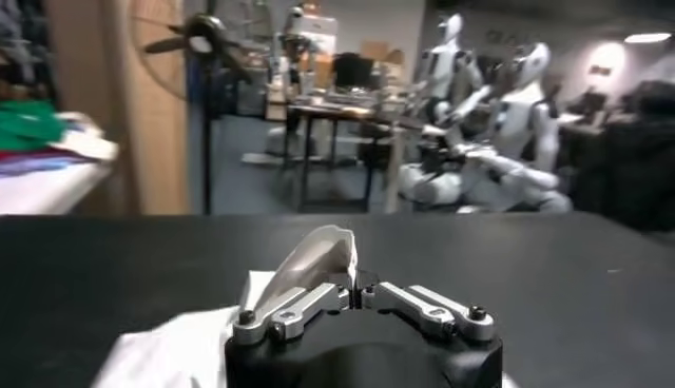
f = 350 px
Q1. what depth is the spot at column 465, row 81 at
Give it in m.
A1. About 2.837 m.

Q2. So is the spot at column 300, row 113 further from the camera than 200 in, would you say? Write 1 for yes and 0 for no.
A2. 0

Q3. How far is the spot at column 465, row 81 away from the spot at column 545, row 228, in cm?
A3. About 244.4 cm.

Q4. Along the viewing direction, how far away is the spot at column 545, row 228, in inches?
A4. About 27.5 in.

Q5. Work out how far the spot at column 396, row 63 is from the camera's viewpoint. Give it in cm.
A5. About 687.5 cm.

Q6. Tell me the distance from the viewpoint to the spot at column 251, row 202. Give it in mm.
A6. About 2583 mm.

